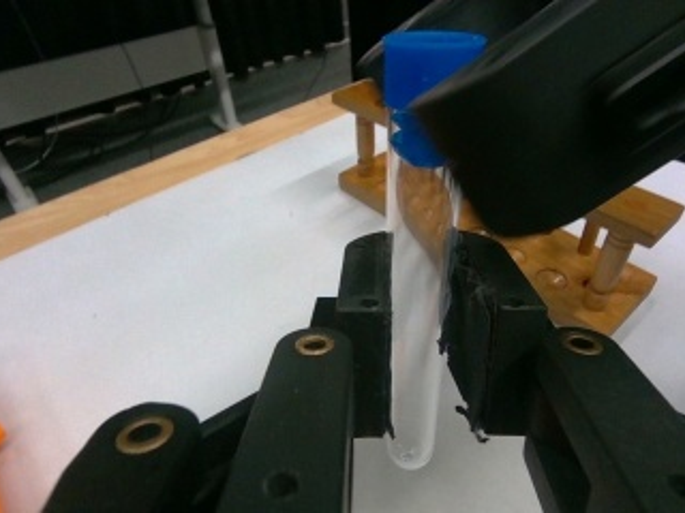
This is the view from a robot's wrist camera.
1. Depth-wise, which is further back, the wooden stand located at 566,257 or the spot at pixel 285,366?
wooden stand located at 566,257
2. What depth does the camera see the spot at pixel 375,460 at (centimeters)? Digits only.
22.4
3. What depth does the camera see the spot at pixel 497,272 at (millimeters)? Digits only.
83
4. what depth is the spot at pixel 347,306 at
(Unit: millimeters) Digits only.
76
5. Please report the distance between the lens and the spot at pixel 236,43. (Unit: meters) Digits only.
2.228
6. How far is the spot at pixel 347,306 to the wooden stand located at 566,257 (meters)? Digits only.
0.268
